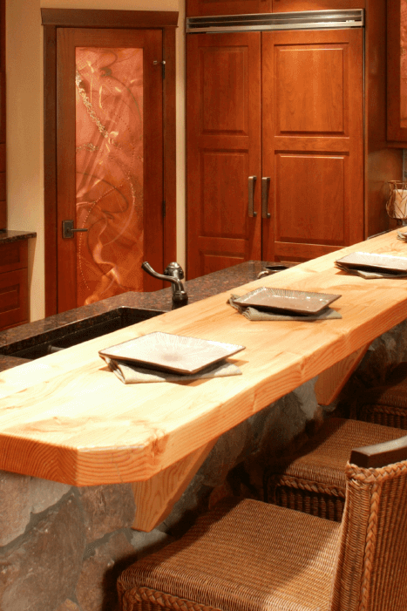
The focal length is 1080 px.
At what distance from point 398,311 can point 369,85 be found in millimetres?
3448

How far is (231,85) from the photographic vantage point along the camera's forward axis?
6.11 m

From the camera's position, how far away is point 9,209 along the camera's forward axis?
20.4ft

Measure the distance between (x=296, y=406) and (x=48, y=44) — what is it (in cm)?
361

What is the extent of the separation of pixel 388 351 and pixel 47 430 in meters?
2.28

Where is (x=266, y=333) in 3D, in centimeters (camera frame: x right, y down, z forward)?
(13, 6, 225)

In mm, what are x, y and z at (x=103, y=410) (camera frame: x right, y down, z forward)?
(-156, 165, 1679)

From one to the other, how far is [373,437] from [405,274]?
0.52 m

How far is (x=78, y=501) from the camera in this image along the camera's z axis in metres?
1.87

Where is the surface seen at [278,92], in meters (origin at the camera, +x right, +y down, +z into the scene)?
(0.41, -1.16, 5.99)

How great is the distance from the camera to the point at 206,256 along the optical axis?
248 inches

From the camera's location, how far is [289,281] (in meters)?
2.92

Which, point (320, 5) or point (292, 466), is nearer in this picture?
point (292, 466)

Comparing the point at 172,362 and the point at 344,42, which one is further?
the point at 344,42

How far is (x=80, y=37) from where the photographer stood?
237 inches

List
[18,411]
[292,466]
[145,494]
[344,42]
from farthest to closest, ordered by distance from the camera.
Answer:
[344,42] > [292,466] > [145,494] > [18,411]

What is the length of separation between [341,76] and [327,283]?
3195 millimetres

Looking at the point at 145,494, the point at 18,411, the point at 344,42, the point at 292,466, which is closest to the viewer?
the point at 18,411

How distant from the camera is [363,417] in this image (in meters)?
3.08

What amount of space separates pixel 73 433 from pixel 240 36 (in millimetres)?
4791

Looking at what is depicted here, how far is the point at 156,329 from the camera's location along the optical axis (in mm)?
2361

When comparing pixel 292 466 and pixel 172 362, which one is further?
pixel 292 466

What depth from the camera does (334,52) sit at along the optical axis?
230 inches
